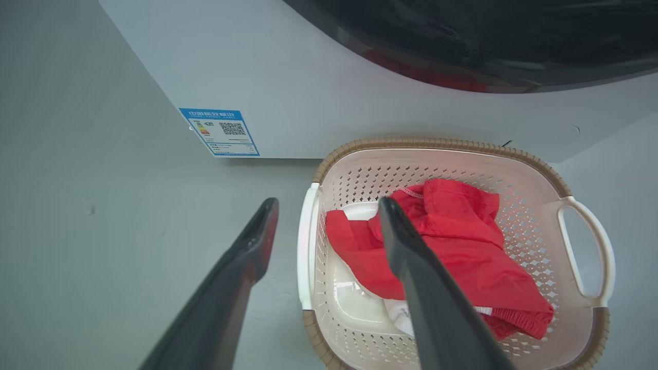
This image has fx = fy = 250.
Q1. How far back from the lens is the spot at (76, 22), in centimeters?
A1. roughly 54.9 cm

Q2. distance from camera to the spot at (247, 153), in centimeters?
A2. roughly 39.7 cm

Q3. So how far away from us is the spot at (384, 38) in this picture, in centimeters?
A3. roughly 17.9 cm

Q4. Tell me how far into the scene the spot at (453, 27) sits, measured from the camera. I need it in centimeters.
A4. roughly 17.4 cm

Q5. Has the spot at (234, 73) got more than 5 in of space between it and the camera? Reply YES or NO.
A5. YES

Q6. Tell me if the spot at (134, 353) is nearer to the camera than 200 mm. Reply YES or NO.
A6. NO

